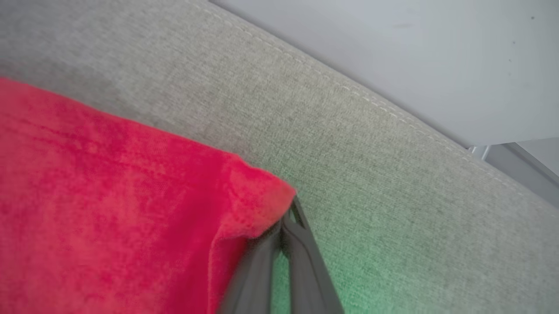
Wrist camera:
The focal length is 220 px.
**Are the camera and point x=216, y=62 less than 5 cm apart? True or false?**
false

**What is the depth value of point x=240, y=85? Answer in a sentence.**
The depth is 11.4 cm.

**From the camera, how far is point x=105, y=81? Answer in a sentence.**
It's 10.4 cm away.

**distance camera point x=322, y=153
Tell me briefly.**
11.2 cm or so.

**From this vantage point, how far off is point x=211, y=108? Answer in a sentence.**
I'd estimate 11.0 cm.

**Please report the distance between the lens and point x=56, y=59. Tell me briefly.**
10.2 cm, roughly.

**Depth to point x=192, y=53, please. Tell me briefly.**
Approximately 11.3 cm.

